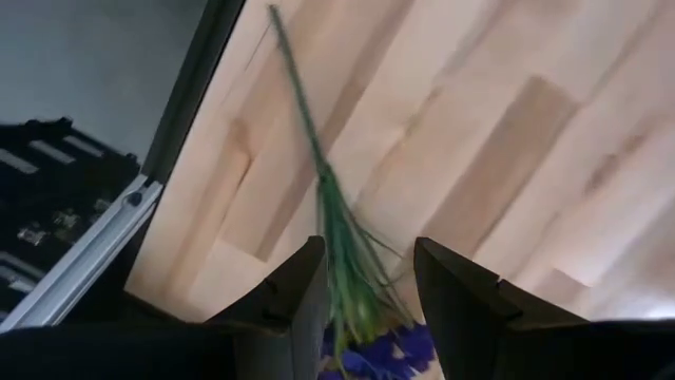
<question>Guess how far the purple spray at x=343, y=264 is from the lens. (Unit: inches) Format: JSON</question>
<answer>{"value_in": 9.5}</answer>
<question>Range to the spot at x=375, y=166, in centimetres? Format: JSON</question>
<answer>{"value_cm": 23.6}</answer>
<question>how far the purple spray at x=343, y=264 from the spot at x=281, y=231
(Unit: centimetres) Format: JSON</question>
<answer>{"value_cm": 5.2}</answer>
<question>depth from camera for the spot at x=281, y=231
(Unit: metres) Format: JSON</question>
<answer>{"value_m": 0.254}</answer>
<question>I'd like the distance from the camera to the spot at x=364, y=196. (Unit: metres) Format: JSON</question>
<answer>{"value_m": 0.242}</answer>
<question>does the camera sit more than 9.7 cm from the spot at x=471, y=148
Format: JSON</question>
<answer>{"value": true}</answer>
